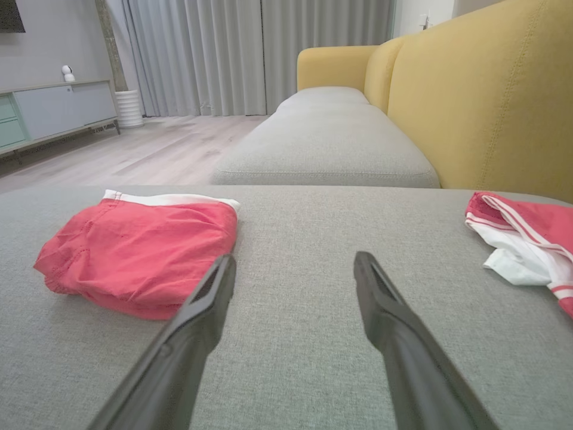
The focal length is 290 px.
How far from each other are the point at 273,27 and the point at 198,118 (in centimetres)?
132.7

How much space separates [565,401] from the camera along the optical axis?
159 millimetres

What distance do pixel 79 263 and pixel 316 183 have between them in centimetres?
52.4

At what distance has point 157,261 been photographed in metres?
0.23

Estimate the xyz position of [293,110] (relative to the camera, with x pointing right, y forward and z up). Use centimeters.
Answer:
(3.1, 136.4, 46.5)

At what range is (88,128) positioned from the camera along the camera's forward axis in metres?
2.62

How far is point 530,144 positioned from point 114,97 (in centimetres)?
337.5

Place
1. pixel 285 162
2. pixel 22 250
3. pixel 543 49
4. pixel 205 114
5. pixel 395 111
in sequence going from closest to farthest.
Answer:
pixel 22 250
pixel 543 49
pixel 285 162
pixel 395 111
pixel 205 114

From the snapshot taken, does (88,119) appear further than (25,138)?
Yes

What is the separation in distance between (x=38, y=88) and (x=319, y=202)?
104.03 inches

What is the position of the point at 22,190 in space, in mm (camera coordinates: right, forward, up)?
(-479, 532, 44)

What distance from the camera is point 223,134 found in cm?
279.2

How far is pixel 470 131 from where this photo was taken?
0.59 metres

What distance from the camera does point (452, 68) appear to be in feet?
2.35

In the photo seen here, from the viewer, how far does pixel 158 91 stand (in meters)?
3.78

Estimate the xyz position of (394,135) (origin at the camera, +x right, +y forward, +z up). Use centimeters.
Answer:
(32.0, 88.5, 23.4)

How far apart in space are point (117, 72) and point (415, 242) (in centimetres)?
384.8

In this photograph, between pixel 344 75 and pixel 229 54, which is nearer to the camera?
pixel 344 75

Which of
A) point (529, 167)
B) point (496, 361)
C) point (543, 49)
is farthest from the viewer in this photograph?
point (529, 167)

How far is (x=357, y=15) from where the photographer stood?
126.25 inches

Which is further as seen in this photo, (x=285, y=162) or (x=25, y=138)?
(x=25, y=138)

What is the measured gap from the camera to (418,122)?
0.95 metres

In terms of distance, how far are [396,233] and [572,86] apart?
1.456ft
